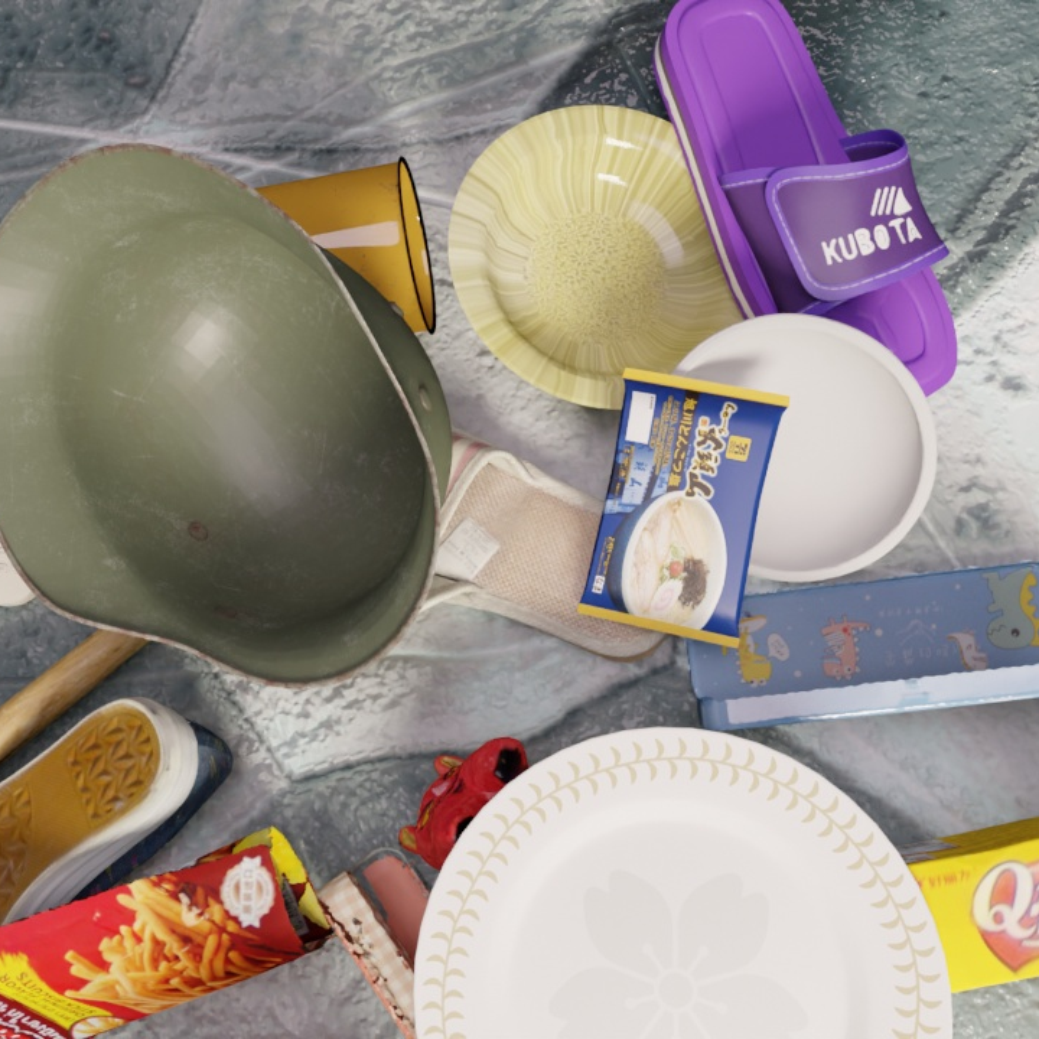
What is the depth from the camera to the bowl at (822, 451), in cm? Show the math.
Edges: (773, 314), (868, 567)
Physical span across the view ~ 14.7 cm
Span in pixels = sqrt((868 - 773)**2 + (567 - 314)**2) = 270 px
Focal length ~ 1320 px
Depth = focal length * physical span / span in pixels = 1320 * 14.7 / 270 = 71.9 cm
